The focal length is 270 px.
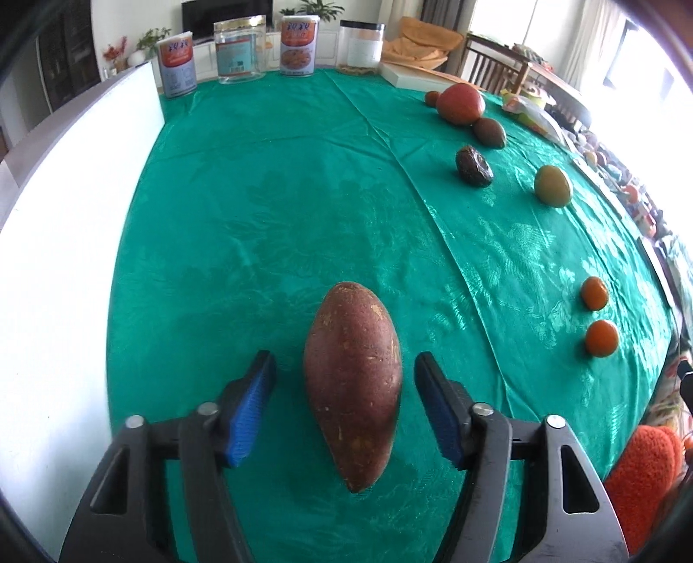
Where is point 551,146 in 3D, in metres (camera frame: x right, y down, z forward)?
(0.432, -0.290, 0.368)

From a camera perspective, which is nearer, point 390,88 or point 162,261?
point 162,261

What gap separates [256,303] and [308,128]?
0.201 metres

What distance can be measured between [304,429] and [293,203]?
14.5 centimetres

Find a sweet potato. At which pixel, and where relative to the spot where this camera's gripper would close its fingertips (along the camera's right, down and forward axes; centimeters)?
(353, 385), offset (0.4, 0.0, -4.0)

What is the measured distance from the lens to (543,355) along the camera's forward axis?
0.457 feet

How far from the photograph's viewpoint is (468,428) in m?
0.067

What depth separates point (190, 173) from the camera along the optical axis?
19.2 centimetres

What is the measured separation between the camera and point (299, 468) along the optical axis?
0.328 ft

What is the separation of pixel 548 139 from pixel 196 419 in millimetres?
680

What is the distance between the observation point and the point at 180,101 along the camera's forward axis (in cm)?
28.9

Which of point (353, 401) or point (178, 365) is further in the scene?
point (178, 365)

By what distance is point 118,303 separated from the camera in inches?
4.98

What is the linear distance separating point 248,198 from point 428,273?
0.448 ft

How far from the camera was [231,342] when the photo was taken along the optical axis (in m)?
0.127

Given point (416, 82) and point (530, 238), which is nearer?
point (530, 238)

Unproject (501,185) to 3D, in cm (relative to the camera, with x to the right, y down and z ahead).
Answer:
(16.9, -10.8, 23.4)

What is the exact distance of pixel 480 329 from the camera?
14.5 centimetres
